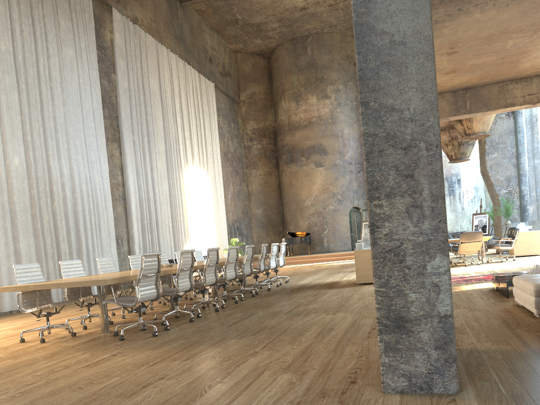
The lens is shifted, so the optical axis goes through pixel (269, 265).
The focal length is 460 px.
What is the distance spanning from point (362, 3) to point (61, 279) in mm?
5286

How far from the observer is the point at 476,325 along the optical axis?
4.62 m

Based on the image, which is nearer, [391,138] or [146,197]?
[391,138]

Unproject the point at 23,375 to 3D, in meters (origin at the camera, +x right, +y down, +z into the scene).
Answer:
(-2.23, 1.00, 4.21)

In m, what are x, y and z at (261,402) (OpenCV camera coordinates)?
(-0.05, 0.86, 2.89)

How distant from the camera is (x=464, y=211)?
2249cm

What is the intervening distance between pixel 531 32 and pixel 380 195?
6.23 meters

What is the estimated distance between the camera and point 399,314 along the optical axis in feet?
9.22

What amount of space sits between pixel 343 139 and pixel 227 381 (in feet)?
72.9

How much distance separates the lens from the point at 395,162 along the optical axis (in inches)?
109

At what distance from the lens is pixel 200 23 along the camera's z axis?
821 inches

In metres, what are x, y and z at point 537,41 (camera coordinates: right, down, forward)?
(4.30, -3.59, 7.44)

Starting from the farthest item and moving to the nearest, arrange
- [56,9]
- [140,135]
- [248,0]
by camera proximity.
[248,0] → [140,135] → [56,9]

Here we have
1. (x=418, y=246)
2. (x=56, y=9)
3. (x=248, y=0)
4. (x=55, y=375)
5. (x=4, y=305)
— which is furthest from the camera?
(x=248, y=0)

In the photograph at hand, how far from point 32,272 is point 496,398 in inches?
231

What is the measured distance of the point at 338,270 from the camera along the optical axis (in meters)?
14.9

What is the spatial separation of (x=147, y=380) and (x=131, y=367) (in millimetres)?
558

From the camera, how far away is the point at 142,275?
5.56 meters

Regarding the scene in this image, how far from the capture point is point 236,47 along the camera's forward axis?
24.4 metres

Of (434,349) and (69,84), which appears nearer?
(434,349)

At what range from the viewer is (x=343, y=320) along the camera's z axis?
554 cm

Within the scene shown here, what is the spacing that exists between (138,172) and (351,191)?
41.4 ft
